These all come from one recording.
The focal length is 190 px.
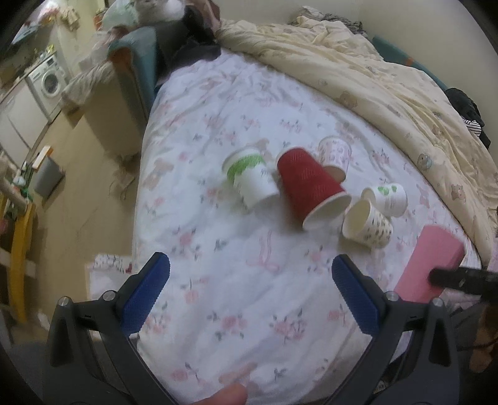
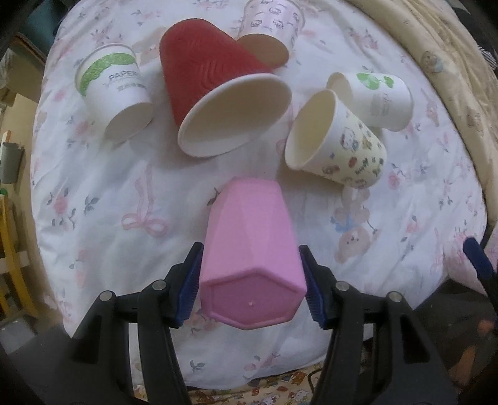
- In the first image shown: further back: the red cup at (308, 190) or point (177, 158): point (177, 158)
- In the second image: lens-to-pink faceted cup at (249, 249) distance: 3.3 inches
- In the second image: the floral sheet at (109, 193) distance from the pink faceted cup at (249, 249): 6.0 inches
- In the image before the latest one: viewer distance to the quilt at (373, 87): 18.0 inches
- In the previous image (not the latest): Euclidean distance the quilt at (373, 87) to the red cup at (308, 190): 20.8 inches
